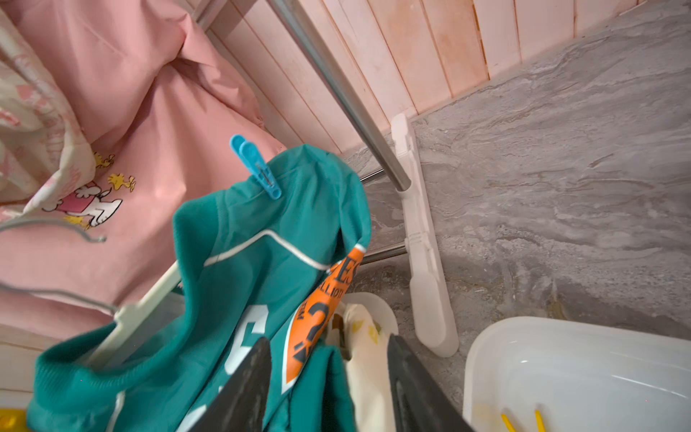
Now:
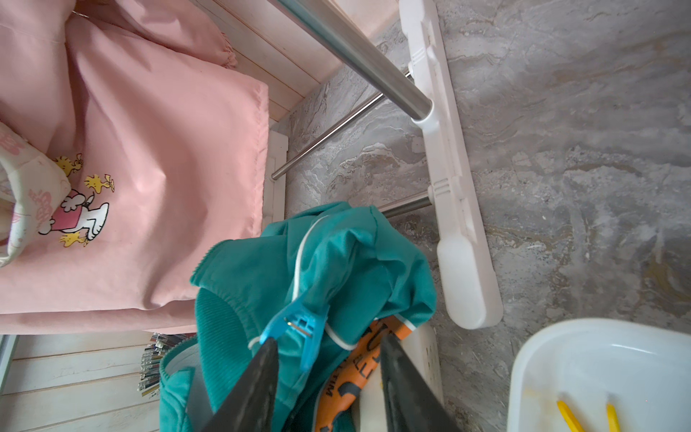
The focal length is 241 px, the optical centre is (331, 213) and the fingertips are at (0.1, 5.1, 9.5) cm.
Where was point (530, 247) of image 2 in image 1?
[477, 291]
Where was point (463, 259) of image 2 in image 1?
[429, 290]
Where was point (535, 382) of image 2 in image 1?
[483, 394]
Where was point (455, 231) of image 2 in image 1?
[424, 270]
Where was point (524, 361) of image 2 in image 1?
[472, 363]
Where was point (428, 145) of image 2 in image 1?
[406, 209]
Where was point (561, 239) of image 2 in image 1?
[497, 285]
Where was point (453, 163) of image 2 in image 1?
[423, 223]
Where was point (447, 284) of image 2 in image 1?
[416, 309]
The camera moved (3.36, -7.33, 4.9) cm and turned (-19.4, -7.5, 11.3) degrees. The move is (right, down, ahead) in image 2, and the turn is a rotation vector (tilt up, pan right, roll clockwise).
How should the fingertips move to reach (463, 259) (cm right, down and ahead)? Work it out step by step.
In image 1: (429, 290)
Lens distortion: small
Corrected for the turn = (429, 290) rotated by (19.4, 7.5, -11.3) degrees = (469, 184)
Parallax in y = 184 - 259 = -75 px
Pixels from centre = 184 - 213 = -29 px
Depth = (focal length · move down - pixels from centre · move ahead) / parallax = (241 · (-7.33) - (-29) · 4.9) / (-75) = (-1766.53 - (-142.1)) / (-75) = -1624.43 / (-75) = 21.7 cm
Right of the camera ≈ 11.9 cm
Down from the camera ≈ 3.9 cm
Offset = (right, down, depth) - fingertips = (11.9, 3.9, 21.7) - (0.1, 5.1, 9.5) = (11.8, -1.2, 12.2) cm
Would closing now pinch that exact spot? no
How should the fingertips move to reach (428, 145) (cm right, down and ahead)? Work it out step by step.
In image 1: (406, 209)
Lens distortion: small, but non-square pixels can throw off triangulation
Depth by eye ≈ 25.2 cm
Right of the camera ≈ 10.1 cm
Down from the camera ≈ -6.6 cm
Offset = (right, down, depth) - fingertips = (10.1, -6.6, 25.2) - (0.1, 5.1, 9.5) = (10.0, -11.7, 15.7) cm
Would closing now pinch that exact spot? no
